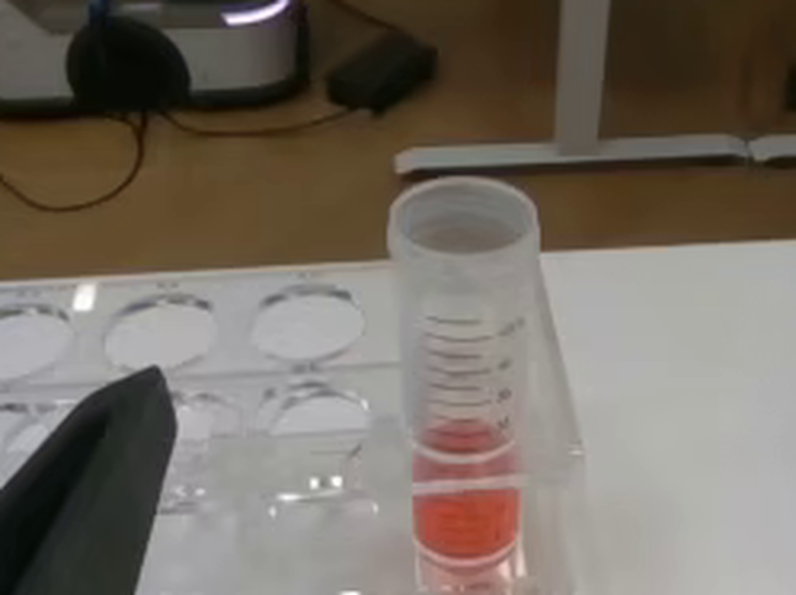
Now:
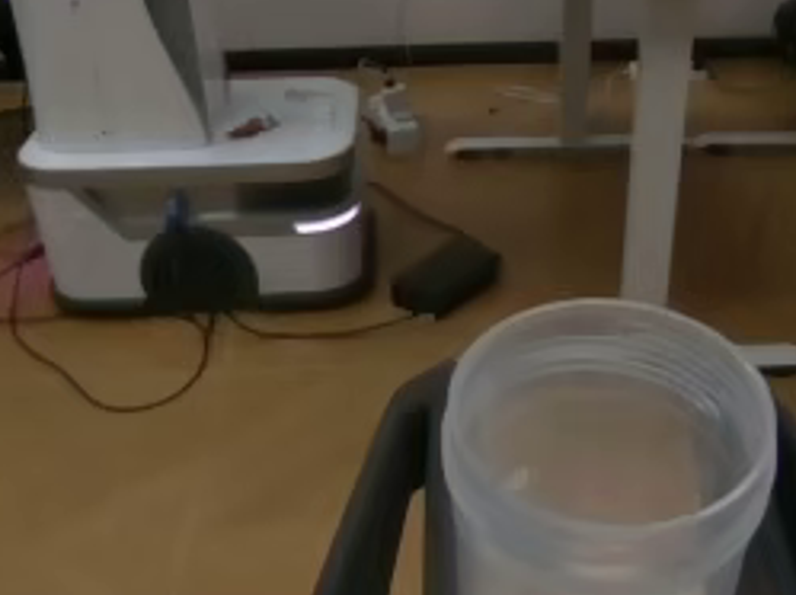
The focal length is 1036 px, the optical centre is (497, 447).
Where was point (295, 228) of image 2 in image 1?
[225, 20]
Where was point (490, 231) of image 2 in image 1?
[425, 26]
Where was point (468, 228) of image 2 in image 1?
[402, 23]
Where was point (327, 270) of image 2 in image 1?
[260, 66]
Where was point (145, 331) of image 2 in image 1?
[75, 131]
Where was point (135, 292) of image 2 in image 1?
[62, 91]
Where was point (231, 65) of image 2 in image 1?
out of view
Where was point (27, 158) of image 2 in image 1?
out of view
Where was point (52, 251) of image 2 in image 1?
out of view
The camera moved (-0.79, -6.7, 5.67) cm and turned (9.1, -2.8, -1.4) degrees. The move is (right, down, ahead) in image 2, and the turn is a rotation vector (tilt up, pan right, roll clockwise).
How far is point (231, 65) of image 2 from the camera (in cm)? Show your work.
In image 1: out of view, so can't triangulate
Depth ≈ 306.4 cm
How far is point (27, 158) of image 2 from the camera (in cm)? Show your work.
In image 1: out of view, so can't triangulate
Depth ≈ 172.5 cm
